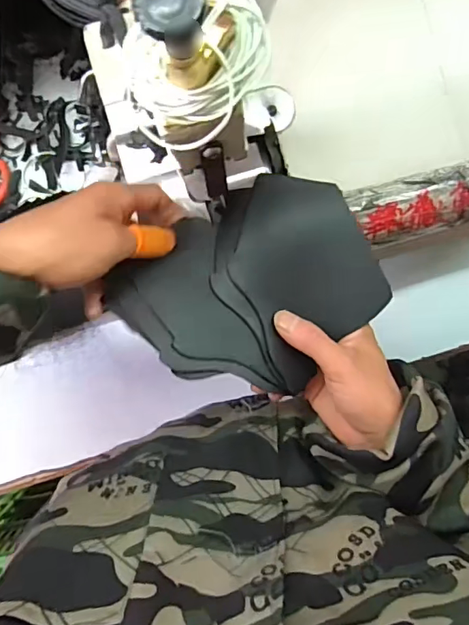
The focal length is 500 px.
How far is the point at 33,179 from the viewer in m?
0.524

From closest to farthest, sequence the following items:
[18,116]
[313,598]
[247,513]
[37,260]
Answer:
[313,598], [37,260], [247,513], [18,116]

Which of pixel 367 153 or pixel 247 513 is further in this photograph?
pixel 367 153

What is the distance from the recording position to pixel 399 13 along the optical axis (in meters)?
0.366

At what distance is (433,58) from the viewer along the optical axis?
36.8cm

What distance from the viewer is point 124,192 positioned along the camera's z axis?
1.073 feet

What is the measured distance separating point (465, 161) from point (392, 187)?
0.059 m

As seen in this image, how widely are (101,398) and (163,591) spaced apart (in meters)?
0.302

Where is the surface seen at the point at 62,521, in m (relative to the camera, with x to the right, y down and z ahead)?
(-0.109, 0.133, 0.334)

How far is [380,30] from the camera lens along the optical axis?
1.201ft

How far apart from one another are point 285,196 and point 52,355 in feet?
1.034

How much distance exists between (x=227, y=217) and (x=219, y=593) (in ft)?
0.787

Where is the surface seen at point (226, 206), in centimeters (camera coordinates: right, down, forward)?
(-0.6, -8.0, 37.4)

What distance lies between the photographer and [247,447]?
38.8cm

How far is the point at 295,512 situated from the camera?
0.341 metres

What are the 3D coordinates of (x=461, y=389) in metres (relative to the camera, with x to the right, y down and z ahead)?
(0.604, 0.203, 1.320)

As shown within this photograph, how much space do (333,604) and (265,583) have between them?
3.4 centimetres

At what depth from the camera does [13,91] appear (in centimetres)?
51.8

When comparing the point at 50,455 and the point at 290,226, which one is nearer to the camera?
the point at 290,226

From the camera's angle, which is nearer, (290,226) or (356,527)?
(356,527)

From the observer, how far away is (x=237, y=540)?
308 mm

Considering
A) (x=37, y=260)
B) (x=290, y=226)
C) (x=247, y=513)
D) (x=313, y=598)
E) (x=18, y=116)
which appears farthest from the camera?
(x=18, y=116)

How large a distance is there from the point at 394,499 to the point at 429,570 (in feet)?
0.312
